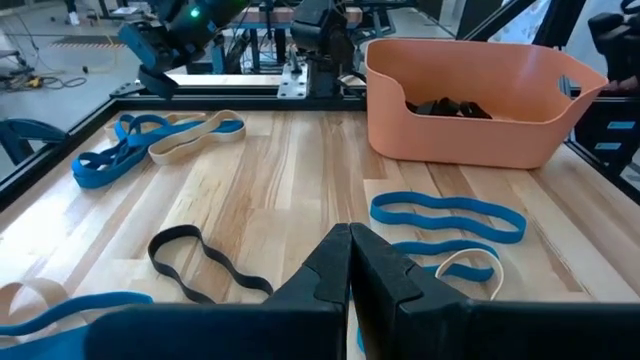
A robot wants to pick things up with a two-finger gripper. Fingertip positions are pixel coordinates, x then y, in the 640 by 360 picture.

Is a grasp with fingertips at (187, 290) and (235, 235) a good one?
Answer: No

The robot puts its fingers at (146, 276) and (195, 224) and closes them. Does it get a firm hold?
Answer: Yes

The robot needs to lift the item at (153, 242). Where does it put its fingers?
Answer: [[133, 280], [220, 227]]

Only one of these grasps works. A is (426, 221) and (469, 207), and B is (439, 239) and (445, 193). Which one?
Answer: B

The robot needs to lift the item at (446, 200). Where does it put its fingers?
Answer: [[442, 196], [445, 235]]

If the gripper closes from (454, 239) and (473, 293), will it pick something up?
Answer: No

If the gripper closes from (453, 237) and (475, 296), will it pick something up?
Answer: No

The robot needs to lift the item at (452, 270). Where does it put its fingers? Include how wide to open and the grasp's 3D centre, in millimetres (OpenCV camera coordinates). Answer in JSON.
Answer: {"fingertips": [[428, 285], [504, 261]], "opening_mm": 80, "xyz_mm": [129, 80, 285]}

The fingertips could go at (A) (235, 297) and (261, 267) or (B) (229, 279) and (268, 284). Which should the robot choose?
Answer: A

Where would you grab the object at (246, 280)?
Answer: [[218, 281], [243, 259]]

